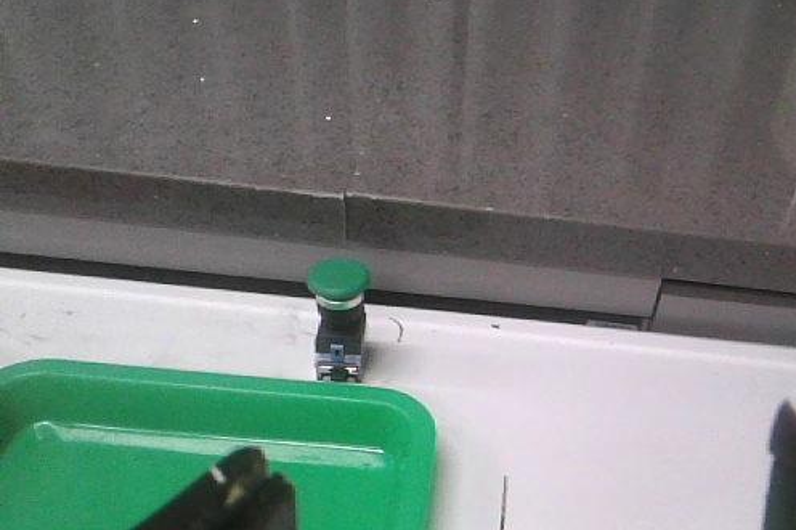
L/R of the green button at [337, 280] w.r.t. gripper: left
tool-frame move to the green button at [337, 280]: 0.109 m to the left, 0.096 m down, 0.351 m forward
